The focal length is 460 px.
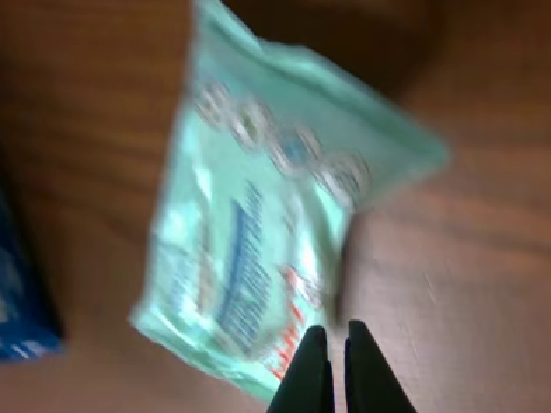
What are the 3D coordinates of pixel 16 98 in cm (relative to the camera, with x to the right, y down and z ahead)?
(-9.7, -4.1, 18.2)

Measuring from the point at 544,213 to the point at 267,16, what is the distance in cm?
11.2

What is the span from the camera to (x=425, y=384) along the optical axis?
0.575ft

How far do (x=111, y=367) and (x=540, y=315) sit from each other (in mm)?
183

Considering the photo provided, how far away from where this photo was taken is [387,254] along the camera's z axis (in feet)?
0.53

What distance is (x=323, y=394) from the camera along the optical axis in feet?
0.22

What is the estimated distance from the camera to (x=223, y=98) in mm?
130

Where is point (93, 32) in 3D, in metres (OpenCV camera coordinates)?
(-0.063, -0.061, 0.164)

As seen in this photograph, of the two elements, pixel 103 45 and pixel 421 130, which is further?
pixel 103 45

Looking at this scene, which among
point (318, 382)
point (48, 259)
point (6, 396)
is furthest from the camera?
point (6, 396)

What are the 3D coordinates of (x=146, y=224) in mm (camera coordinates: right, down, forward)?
(-50, 7, 185)

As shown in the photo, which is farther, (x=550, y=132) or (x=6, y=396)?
(x=6, y=396)

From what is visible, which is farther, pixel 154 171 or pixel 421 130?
pixel 154 171

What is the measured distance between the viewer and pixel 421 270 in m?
0.16

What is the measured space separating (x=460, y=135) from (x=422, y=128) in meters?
0.01

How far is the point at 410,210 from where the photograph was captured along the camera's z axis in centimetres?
15.4

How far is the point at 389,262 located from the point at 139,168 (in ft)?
0.33

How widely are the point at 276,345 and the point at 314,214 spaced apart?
0.148 ft

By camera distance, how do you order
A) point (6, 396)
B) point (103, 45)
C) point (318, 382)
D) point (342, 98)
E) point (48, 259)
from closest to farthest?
point (318, 382), point (342, 98), point (103, 45), point (48, 259), point (6, 396)

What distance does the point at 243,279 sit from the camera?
0.14m

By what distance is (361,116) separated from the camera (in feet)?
0.43

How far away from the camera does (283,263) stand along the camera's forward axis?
0.14 metres

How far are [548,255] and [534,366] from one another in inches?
1.79
